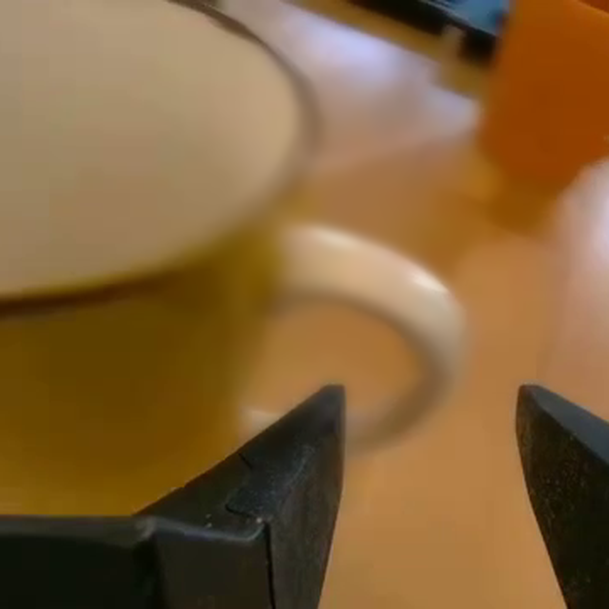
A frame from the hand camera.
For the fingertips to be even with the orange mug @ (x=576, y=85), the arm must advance 20 cm.
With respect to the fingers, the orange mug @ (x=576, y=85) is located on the right.
